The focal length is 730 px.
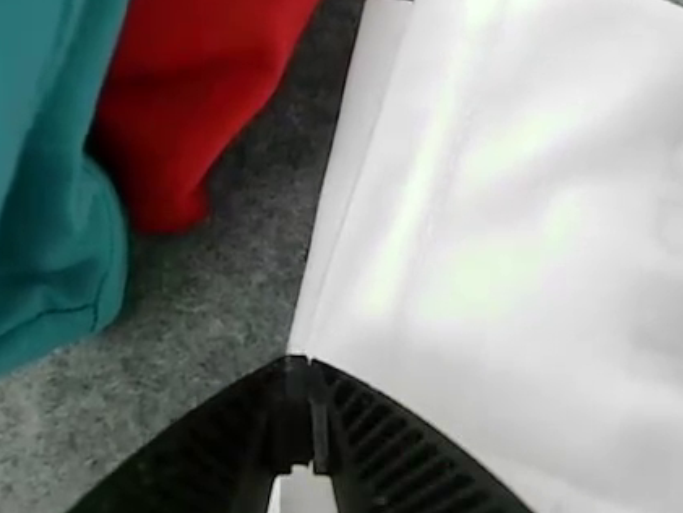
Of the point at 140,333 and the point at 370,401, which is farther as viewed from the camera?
the point at 140,333

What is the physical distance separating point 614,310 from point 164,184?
9.7 centimetres

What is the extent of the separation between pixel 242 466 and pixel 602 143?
10.5 cm

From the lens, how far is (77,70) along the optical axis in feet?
0.37

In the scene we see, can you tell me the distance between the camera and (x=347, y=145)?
171 mm

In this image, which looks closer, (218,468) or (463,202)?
(218,468)

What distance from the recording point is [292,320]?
0.551 feet

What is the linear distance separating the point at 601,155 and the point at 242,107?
77mm

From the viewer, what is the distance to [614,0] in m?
0.17

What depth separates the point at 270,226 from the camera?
0.570 ft

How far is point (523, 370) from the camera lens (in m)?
0.15

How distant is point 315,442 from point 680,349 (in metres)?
0.09

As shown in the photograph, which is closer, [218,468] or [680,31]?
[218,468]

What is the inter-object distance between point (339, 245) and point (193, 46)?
0.05 m

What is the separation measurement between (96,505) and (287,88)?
113 mm

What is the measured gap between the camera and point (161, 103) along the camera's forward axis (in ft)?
0.47

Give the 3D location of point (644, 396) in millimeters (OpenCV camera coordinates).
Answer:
(63, 29, 152)

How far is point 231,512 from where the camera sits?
9.4 cm

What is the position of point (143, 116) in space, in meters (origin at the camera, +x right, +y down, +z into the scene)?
(-0.038, -0.027, 0.144)

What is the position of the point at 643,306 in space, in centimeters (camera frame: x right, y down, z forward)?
(6.5, 1.1, 15.6)

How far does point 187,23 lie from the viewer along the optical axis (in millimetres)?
139
